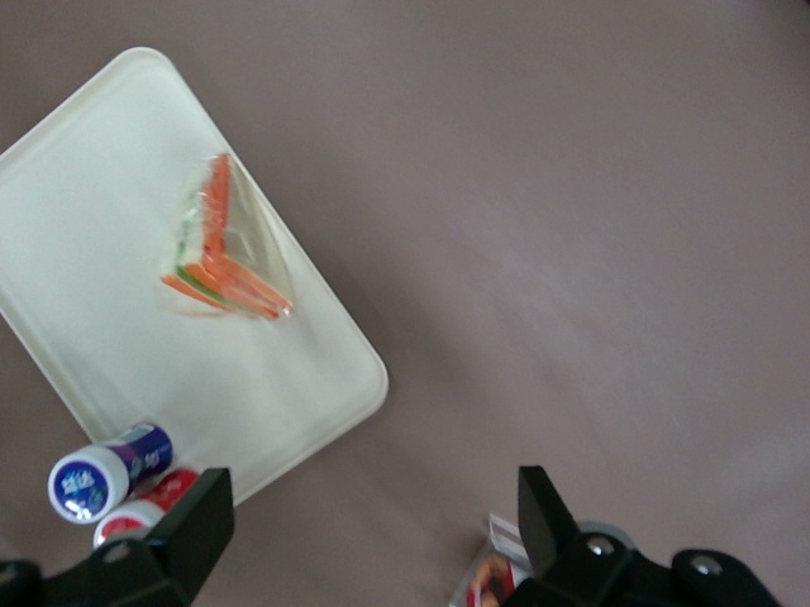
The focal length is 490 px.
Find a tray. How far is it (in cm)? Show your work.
Position in the image: (248, 395)
Opposite edges: (40, 123), (285, 470)
Size in pixels = sqrt((285 - 40)^2 + (470 - 123)^2) = 425 px
Physical size ≈ 38.9 cm
Depth = focal length * physical size / size in pixels = 490 * 38.9 / 425 = 44.8 cm
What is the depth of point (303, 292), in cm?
43.0
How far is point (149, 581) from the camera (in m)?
0.085
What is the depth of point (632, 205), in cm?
40.1
